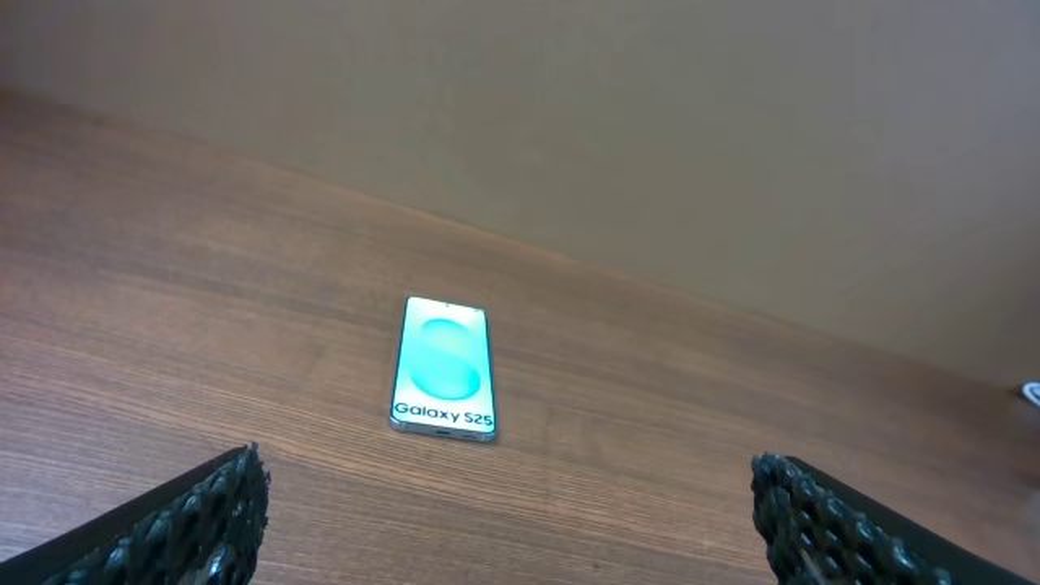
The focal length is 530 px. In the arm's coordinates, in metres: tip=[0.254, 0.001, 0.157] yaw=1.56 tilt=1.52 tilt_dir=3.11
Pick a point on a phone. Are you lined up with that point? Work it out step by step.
Phone: pixel (442, 405)
Where the gripper would land if lowered vertically: below the picture
Error right in the picture ~ 0.001 m
Error up in the picture ~ 0.194 m
Picture right, in the arm's axes = (cos(yaw), sin(yaw)) = (cos(1.56), sin(1.56)) = (0.011, 1.000)
Picture up, in the arm's axes = (-sin(yaw), cos(yaw)) = (-1.000, 0.011)
Move = error right * picture right + error up * picture up = 0.001 * (0.011, 1.000) + 0.194 * (-1.000, 0.011) = (-0.194, 0.003) m
Goal = tip + move = (0.254, 0.001) + (-0.194, 0.003) = (0.060, 0.004) m
Length of the move = sqrt((-0.194)**2 + 0.003**2) = 0.194 m
Lined up (within 0.02 m)? 0.194 >= 0.02, so no
